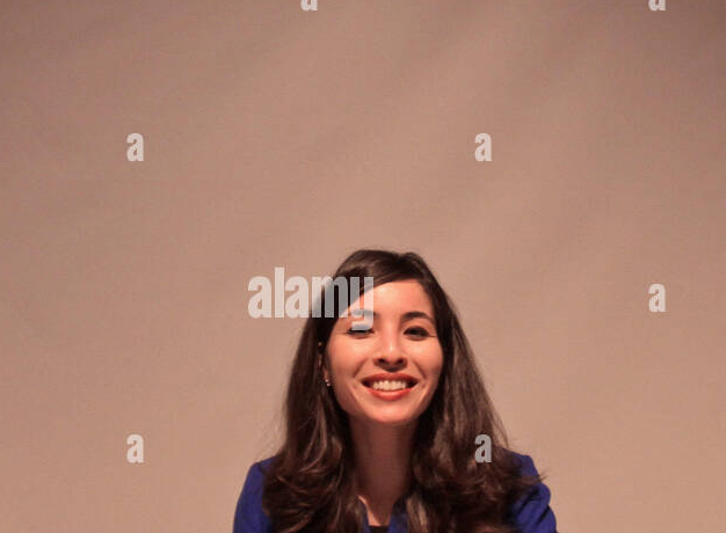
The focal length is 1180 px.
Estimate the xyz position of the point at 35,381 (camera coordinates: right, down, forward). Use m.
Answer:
(-0.84, 0.30, 2.99)

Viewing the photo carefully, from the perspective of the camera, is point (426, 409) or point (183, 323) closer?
point (426, 409)

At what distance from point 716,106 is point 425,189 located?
0.79 meters

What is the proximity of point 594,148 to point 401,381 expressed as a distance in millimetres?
1654

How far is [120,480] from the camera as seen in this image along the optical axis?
2968mm

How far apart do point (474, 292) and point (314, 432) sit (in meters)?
1.38

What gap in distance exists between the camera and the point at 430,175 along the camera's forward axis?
10.2 ft

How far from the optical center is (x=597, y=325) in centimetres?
307

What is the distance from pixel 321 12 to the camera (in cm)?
315

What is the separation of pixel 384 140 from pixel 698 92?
829 millimetres

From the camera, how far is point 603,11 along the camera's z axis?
3.18 metres

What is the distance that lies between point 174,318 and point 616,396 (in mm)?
1158

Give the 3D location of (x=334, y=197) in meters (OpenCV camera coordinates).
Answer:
(-0.08, -0.18, 3.09)

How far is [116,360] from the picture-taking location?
9.86ft

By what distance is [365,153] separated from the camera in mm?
3104

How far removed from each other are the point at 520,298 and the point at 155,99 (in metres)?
1.08

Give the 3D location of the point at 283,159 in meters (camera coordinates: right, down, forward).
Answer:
(-0.21, -0.28, 3.09)

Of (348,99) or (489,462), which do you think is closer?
(489,462)

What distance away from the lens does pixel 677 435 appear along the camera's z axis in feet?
10.0

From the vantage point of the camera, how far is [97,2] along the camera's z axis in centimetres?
311

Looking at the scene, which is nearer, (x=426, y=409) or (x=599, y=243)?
(x=426, y=409)
